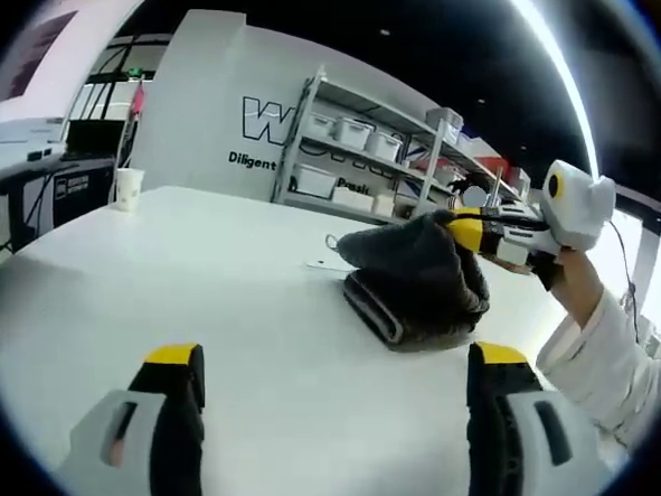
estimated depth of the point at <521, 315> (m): 0.4
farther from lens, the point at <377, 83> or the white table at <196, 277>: point at <377, 83>
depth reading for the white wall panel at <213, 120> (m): 2.0
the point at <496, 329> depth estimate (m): 0.3
